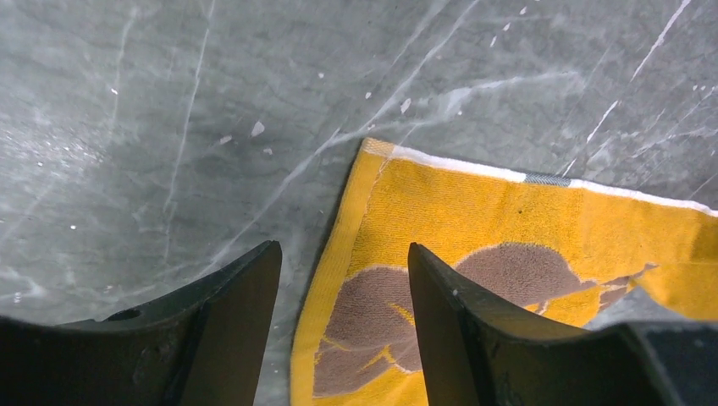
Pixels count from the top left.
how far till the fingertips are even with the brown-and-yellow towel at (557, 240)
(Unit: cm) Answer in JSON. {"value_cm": 6.0}
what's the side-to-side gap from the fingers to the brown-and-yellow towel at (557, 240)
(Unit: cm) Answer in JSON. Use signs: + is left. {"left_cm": -14.3}
